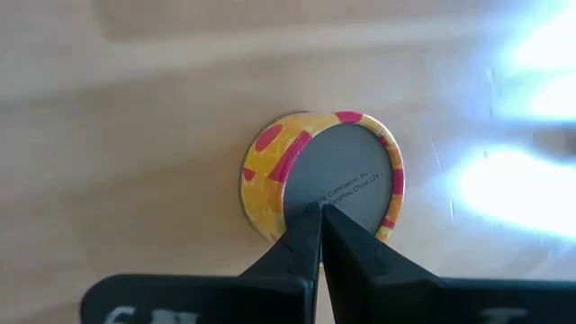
The end effector points straight at the small can after shifting 2mm to the right and 21mm up.
In the pointing direction, the distance still to close between the jaws and the small can is 6mm.
